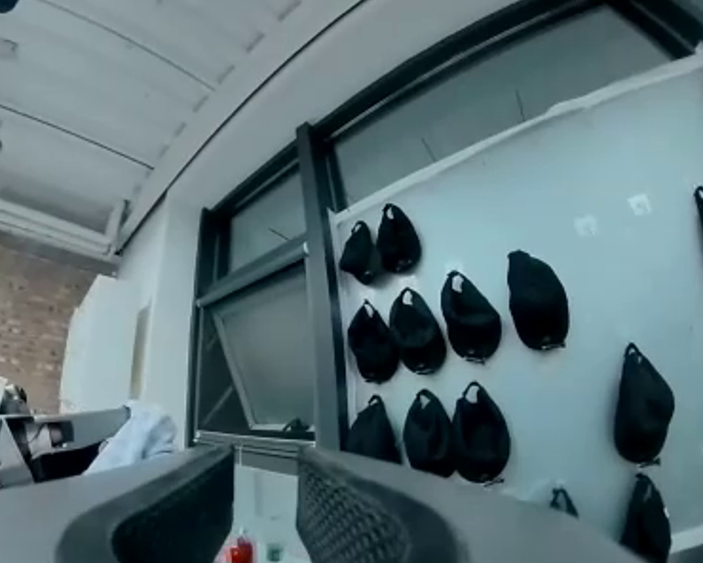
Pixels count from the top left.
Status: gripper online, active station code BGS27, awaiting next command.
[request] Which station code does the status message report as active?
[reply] BGS27
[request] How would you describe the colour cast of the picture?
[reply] Cool, bluish-green tint
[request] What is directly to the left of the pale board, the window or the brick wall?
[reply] The window is directly to the left of the pale board.
[request] depth of the point at pixel (137, 440)
Give it in centimetres. Tell me briefly.
[reply] 18.9 cm or so.
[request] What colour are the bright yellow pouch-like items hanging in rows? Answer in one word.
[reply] Black
